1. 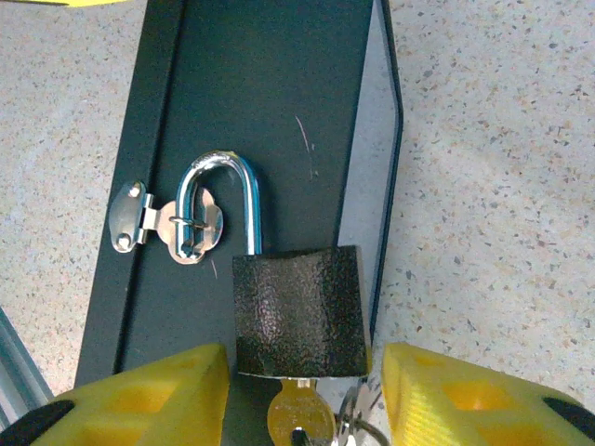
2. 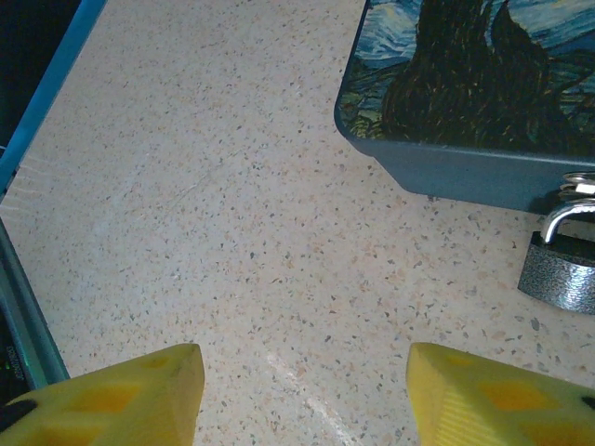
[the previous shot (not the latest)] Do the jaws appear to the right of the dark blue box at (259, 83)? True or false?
true
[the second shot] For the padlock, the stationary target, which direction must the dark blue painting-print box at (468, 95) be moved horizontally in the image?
right
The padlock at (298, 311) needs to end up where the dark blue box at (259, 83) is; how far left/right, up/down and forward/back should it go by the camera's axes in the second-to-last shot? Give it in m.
left: 0.011 m, up: 0.061 m, forward: 0.024 m
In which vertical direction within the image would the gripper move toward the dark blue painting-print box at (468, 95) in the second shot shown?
up
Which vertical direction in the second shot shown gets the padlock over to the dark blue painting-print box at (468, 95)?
up
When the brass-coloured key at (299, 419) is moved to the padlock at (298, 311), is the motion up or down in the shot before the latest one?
up
